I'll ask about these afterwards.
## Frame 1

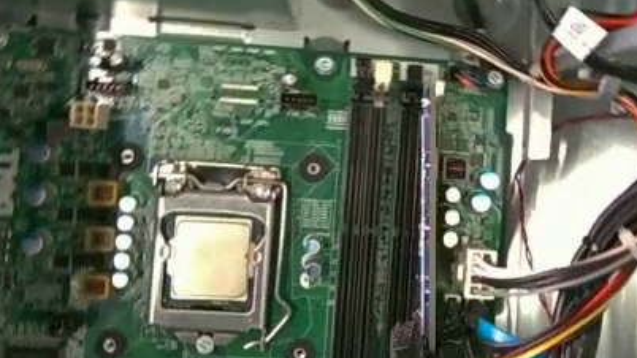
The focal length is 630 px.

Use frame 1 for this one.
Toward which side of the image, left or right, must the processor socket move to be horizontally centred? right
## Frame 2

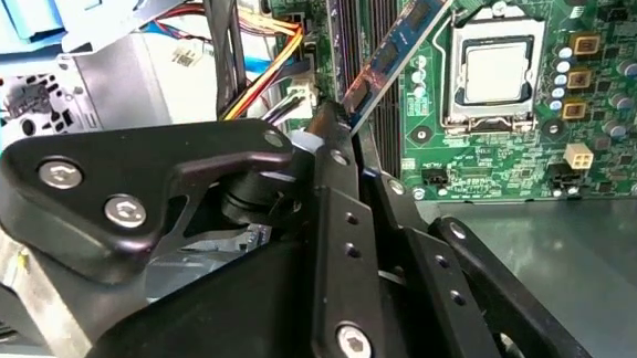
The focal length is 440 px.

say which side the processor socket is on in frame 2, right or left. right
